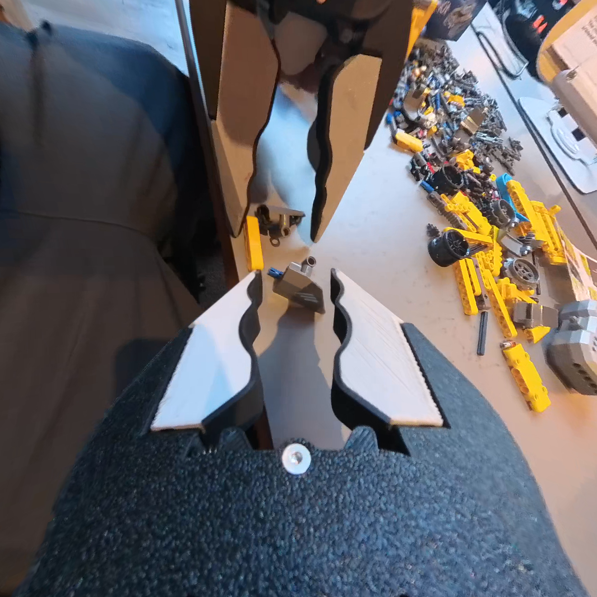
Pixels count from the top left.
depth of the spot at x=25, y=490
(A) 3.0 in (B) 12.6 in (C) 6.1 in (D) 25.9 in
C
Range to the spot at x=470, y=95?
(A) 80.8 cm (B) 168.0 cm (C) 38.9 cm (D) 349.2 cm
C
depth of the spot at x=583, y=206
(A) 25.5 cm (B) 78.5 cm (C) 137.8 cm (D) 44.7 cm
D
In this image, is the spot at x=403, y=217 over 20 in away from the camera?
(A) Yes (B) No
B
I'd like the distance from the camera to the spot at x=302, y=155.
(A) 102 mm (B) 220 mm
B
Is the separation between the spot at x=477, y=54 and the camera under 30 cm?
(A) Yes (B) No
B
